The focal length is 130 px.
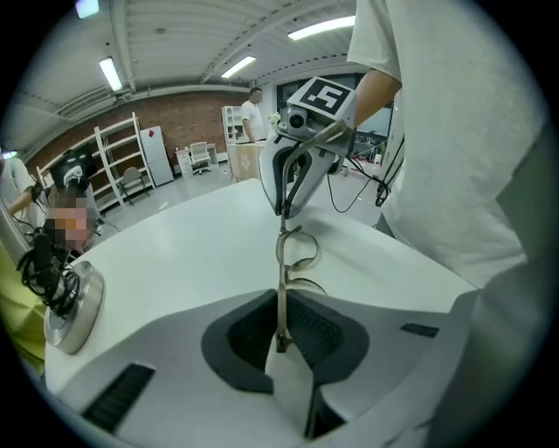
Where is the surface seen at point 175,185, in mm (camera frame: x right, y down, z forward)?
(-2479, -856, 2679)

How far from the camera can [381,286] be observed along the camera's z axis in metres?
0.122

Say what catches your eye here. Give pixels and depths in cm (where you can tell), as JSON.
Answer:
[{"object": "glasses", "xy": [282, 297]}, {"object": "round rims", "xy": [299, 255], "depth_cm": 16.8}]

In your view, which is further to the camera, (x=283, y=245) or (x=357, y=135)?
(x=357, y=135)

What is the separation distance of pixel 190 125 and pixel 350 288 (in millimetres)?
4990

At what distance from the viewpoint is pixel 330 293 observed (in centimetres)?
12.4

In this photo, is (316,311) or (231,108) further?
(231,108)

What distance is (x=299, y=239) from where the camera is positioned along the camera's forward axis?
19.1 cm

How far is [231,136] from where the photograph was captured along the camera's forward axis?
157.13 inches

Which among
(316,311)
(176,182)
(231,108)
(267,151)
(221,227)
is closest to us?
(316,311)

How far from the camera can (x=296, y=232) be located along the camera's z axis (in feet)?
0.668

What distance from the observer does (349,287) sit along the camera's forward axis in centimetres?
12.7

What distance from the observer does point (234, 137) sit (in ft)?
13.473

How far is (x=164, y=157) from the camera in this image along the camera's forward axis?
2.585 m

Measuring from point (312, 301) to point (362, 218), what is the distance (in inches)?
79.11

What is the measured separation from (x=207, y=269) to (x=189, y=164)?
4.263m

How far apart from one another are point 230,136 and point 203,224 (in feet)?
16.443

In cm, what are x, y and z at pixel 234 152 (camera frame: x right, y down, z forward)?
(-52.5, -82.9, 144.7)
